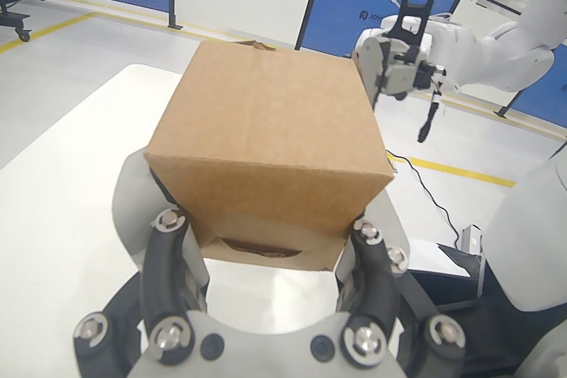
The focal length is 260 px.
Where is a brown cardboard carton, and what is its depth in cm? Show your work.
Pixel: (266, 143)
Opposite edges: (152, 137), (391, 175)
Size in the image = √((391 − 152)² + (175 − 137)²) = 242 px
Real size ≈ 7.7 cm
Distance = focal length × real size ÷ size in the image = 260 × 7.7 ÷ 242 = 8.3 cm
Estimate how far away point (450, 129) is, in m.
2.504
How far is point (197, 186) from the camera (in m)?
0.088
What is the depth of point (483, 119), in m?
2.974
